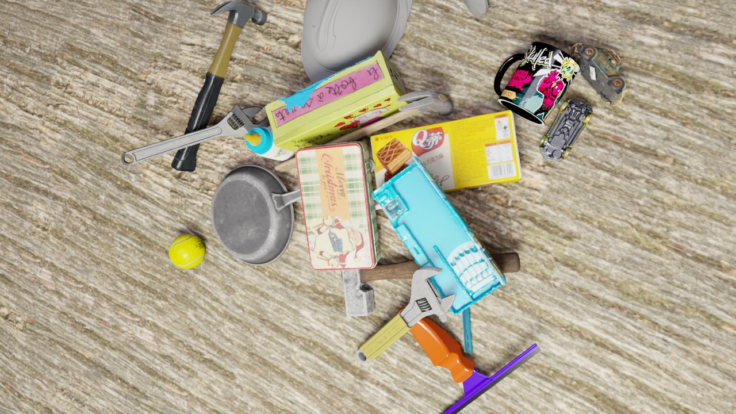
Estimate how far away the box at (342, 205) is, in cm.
85.2
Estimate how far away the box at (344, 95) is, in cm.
88.6
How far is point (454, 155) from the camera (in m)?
0.831
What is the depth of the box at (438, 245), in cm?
76.5
